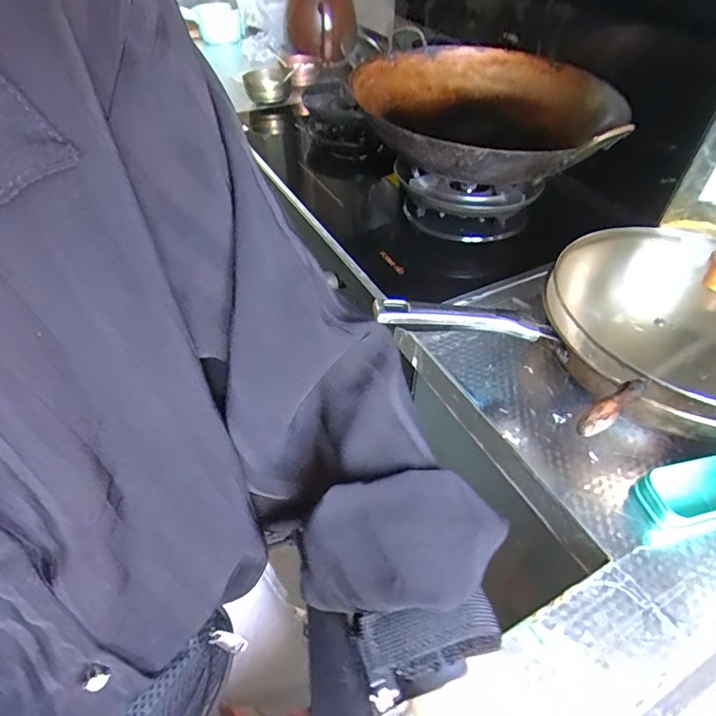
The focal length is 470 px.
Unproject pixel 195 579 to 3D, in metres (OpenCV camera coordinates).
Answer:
(-0.085, 0.116, 0.245)

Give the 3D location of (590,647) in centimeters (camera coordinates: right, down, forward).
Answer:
(19.0, 23.6, 38.0)

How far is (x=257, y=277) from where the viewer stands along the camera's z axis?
0.21 meters

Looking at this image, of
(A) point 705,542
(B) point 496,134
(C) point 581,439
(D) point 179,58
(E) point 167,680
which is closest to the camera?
(D) point 179,58

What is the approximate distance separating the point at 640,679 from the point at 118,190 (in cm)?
47.9

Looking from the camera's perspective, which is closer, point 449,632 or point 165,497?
point 449,632

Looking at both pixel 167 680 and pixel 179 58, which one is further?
pixel 167 680

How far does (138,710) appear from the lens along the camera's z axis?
9.95 inches

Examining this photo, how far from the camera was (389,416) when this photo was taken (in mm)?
241

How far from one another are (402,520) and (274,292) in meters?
0.12

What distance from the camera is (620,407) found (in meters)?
0.42

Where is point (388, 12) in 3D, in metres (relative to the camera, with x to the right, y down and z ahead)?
(0.079, -0.897, 1.210)

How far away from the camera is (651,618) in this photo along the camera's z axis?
39.5cm

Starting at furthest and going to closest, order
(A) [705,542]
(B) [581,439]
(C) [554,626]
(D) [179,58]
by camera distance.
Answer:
(B) [581,439], (A) [705,542], (C) [554,626], (D) [179,58]

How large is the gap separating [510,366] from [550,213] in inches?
17.14

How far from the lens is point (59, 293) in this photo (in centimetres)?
16.8

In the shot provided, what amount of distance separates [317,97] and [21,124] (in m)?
1.01

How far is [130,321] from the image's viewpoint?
0.19 metres

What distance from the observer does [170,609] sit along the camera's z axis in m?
0.24

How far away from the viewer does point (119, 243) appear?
174mm

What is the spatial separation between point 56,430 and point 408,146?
0.60 meters

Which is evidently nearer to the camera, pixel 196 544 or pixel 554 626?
pixel 196 544

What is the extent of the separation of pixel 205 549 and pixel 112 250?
0.16m
